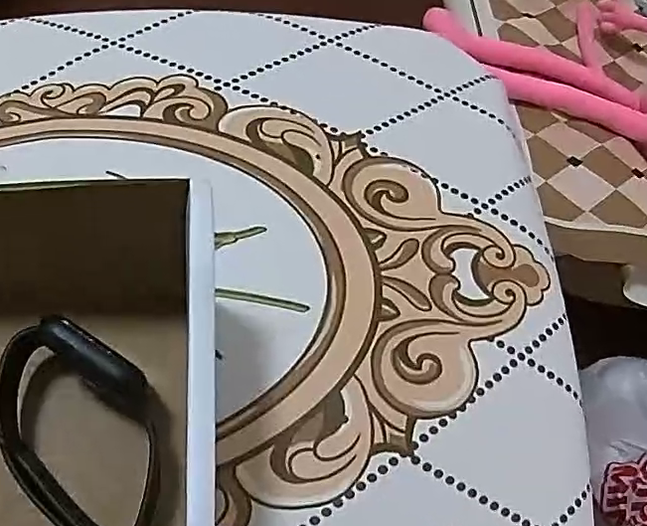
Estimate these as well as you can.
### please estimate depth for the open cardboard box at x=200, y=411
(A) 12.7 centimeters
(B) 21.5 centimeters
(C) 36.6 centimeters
A

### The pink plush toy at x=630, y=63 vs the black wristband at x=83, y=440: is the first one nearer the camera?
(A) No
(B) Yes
A

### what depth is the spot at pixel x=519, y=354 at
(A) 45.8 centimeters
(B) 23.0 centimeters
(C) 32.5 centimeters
B

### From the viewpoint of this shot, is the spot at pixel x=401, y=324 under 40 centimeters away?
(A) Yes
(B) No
A

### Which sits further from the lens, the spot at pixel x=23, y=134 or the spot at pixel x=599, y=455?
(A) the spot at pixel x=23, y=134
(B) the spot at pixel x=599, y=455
B

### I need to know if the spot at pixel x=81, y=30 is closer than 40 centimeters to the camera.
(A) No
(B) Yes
B

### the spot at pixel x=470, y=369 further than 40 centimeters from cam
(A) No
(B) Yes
A

